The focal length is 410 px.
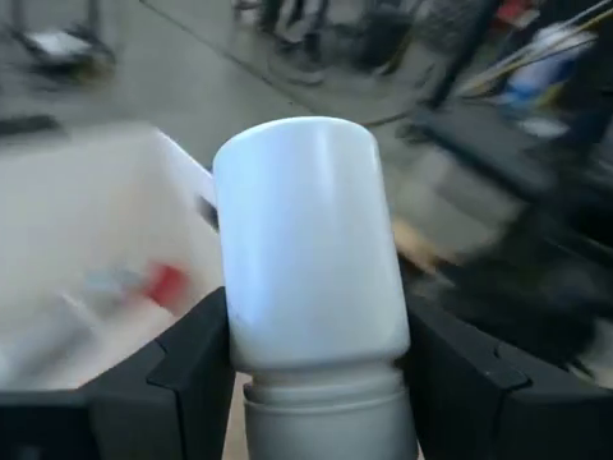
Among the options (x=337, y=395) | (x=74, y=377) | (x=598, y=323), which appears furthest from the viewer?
(x=74, y=377)

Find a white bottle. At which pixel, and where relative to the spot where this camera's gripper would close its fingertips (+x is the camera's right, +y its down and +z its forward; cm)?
[308, 243], offset (-0.2, -1.8, -2.8)

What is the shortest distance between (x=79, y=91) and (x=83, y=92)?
0.026m

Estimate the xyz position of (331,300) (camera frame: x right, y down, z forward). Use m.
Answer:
(0.005, 0.014, 0.080)

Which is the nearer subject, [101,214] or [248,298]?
[248,298]

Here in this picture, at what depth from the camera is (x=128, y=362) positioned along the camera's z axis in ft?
0.210

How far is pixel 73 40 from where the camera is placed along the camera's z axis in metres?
2.590

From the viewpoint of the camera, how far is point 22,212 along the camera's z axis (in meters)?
0.389

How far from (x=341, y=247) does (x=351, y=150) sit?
0.073 ft

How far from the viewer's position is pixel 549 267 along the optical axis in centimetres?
34.6

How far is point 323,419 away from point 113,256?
491 mm

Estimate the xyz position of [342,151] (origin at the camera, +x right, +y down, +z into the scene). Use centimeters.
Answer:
(0.8, -1.7, 8.9)

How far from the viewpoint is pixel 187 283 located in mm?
497

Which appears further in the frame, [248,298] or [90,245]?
[90,245]

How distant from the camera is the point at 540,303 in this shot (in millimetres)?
329

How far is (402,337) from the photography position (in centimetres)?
8.5

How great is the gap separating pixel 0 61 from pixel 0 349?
2785 mm

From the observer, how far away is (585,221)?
1.116 ft
